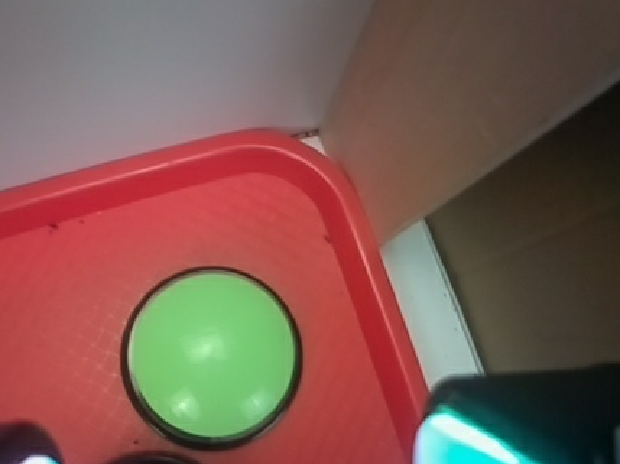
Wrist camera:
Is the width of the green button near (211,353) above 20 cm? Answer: no
